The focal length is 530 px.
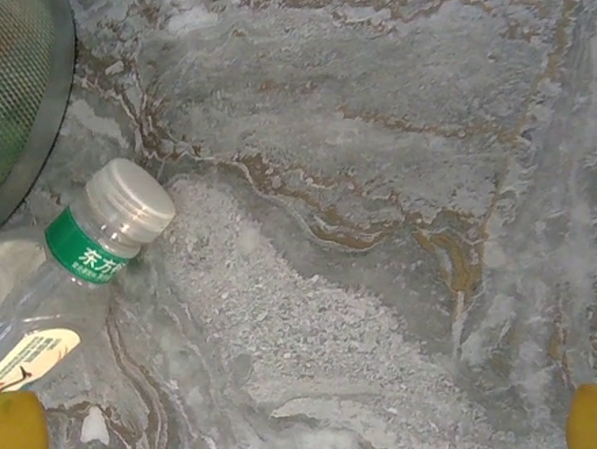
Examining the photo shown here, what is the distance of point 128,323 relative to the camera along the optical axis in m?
0.269

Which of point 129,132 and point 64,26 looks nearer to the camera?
point 129,132

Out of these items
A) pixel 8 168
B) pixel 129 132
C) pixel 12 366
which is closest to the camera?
pixel 12 366

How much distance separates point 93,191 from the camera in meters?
0.246

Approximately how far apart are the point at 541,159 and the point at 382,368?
0.299 feet

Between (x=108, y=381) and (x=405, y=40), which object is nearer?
(x=405, y=40)

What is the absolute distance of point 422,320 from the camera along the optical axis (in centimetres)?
18.8

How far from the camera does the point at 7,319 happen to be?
0.241m

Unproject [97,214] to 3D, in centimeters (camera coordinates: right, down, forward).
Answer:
(-9.2, -0.5, 24.4)

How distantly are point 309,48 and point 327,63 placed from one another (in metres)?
0.014

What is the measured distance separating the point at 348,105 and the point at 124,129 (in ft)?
0.476

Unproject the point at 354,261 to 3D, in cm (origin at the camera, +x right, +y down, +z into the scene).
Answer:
(2.2, 1.4, 20.7)

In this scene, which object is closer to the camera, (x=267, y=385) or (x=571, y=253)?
(x=571, y=253)

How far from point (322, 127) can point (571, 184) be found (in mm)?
101

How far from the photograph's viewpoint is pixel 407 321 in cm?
19.1

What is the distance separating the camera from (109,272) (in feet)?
0.830

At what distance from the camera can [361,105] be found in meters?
0.220

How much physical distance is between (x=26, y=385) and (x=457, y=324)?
0.706 ft

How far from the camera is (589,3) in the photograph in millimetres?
178

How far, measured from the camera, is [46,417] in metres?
0.288

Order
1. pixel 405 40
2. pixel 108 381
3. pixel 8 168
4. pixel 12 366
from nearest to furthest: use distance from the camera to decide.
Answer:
pixel 405 40
pixel 12 366
pixel 108 381
pixel 8 168

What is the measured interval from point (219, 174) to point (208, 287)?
0.177 feet

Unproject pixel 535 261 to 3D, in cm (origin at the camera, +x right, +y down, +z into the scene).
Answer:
(7.7, 1.2, 17.2)
